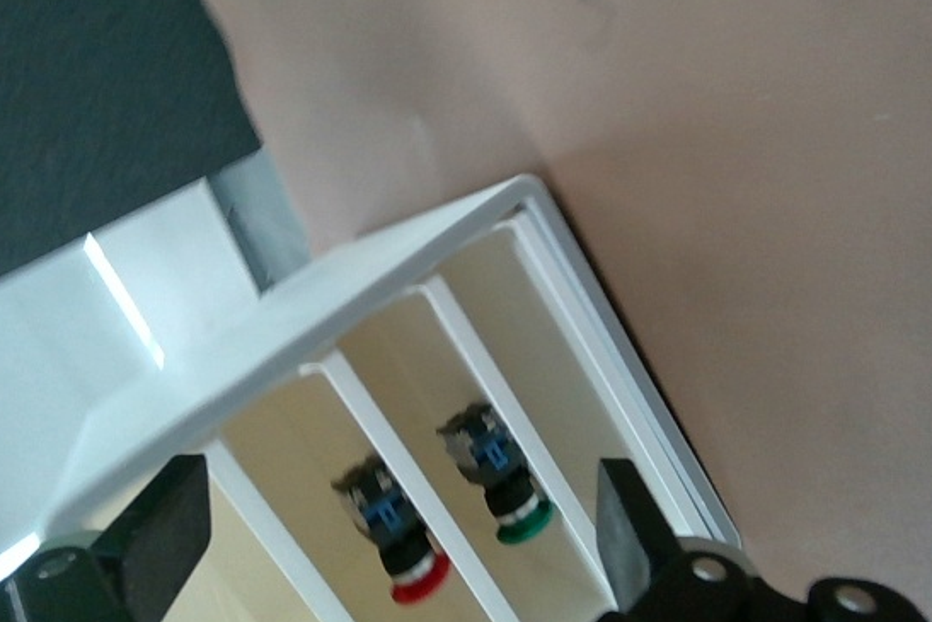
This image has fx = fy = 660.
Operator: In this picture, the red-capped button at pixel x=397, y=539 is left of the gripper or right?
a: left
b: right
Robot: a
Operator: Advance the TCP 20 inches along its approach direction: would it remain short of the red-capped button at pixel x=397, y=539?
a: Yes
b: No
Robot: b
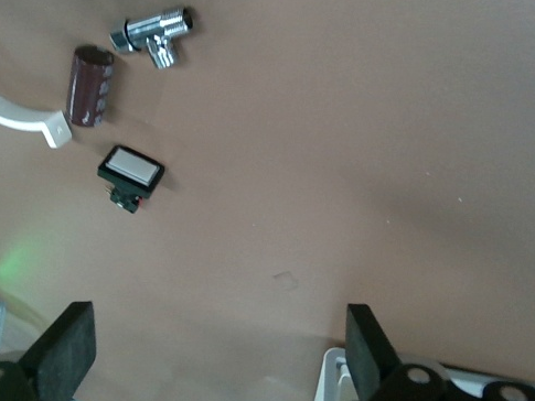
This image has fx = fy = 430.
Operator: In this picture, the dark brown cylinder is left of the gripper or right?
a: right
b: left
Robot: b
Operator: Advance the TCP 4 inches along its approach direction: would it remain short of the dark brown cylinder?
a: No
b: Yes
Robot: b
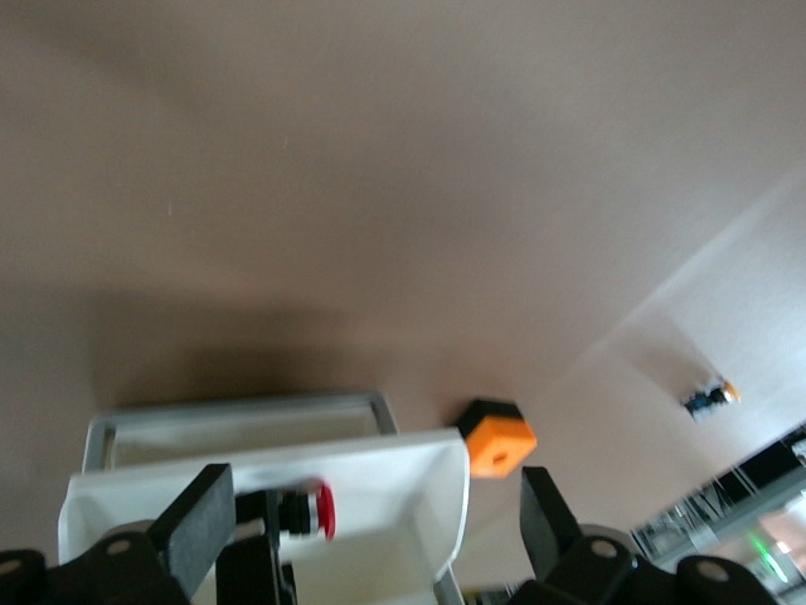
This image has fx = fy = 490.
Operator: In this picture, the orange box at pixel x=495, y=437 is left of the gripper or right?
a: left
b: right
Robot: b
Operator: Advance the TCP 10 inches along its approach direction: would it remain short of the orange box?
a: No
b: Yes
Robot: b
